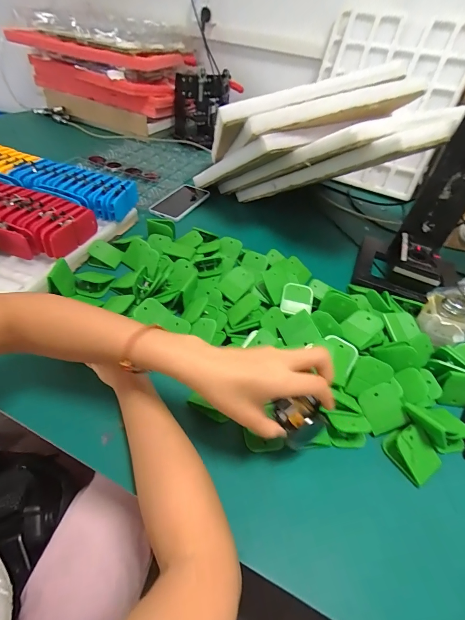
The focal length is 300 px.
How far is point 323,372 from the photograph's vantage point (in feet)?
0.937

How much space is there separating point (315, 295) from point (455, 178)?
0.348 m

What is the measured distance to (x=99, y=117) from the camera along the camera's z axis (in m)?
1.011

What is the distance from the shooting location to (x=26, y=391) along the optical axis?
0.367 meters

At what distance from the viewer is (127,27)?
0.938 m

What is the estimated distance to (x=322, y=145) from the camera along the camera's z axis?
20.11 inches

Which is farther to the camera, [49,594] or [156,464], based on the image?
[49,594]

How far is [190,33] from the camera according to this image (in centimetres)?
105.0

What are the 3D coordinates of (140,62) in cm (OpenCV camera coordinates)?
(-26.3, -70.8, 87.2)

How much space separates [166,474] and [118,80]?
1.053 m

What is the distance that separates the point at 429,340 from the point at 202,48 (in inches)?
47.73

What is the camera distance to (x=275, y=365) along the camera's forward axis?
0.268m

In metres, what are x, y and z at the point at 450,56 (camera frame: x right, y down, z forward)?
(0.556, -0.647, 0.777)

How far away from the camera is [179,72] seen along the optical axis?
97.6 centimetres

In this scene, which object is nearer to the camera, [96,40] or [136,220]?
[136,220]

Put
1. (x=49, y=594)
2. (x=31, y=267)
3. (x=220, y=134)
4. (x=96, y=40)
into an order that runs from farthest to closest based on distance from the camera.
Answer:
(x=96, y=40) > (x=220, y=134) > (x=31, y=267) > (x=49, y=594)

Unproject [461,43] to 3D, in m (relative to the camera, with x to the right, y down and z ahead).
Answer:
(0.576, -0.669, 0.764)

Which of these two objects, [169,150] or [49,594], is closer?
[49,594]

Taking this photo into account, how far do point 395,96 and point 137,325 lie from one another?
2.110 feet

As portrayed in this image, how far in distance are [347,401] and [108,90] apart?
3.544 ft

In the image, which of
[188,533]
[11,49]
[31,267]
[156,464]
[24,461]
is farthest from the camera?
[11,49]

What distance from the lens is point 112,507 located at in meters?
0.421

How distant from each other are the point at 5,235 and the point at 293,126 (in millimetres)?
515
